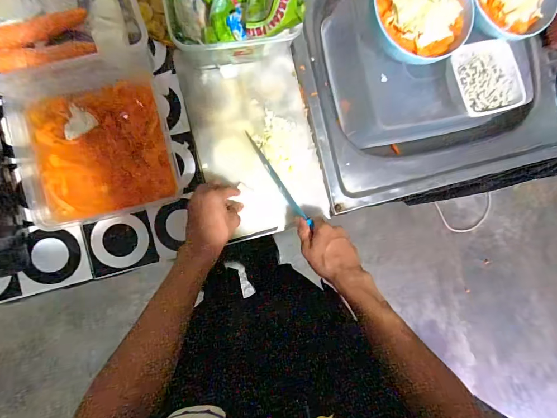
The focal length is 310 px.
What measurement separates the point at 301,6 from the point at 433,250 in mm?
1374

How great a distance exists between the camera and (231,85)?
0.525 m

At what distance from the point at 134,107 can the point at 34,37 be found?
0.599ft

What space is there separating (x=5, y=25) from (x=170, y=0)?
0.784 ft

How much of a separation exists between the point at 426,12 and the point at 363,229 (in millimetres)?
1073

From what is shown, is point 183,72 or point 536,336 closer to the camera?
point 183,72

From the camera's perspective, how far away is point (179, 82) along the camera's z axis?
0.509 metres

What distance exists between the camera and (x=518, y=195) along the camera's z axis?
1.484 m

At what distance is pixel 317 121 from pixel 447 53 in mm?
228

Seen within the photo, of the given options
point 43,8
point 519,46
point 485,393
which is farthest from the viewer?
point 485,393

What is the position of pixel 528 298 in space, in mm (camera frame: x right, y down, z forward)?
(1295, 465, 1615)

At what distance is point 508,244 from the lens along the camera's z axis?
4.831 ft

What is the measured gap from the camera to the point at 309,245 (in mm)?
466

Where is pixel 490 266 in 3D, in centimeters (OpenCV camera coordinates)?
(102.1, 27.9, 150.2)

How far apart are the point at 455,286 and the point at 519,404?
2.291ft

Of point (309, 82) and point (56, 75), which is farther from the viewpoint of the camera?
point (309, 82)

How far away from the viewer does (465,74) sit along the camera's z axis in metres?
0.510

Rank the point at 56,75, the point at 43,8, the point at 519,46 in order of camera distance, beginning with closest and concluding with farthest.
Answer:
the point at 56,75 → the point at 43,8 → the point at 519,46

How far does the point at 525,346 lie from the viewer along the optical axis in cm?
164.6

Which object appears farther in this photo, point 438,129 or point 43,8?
point 438,129

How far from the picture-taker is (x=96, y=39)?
1.467 feet

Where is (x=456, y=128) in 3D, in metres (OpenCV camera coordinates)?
(0.370, -0.168, 0.646)

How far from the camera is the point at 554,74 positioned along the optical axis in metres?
0.606
